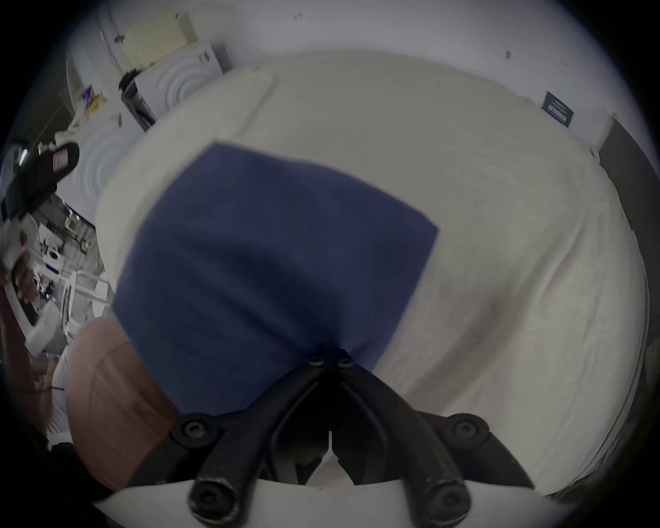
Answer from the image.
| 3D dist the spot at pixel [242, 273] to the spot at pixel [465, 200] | 17.5 cm |
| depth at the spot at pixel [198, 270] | 11.8 cm |
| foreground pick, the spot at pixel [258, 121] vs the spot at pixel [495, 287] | The spot at pixel [495, 287] |
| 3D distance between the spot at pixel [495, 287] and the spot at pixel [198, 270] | 21.2 cm |
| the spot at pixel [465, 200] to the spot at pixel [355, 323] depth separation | 2.8 cm |
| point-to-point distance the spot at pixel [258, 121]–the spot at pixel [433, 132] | 21.5 cm |
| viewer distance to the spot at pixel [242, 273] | 11.5 cm |
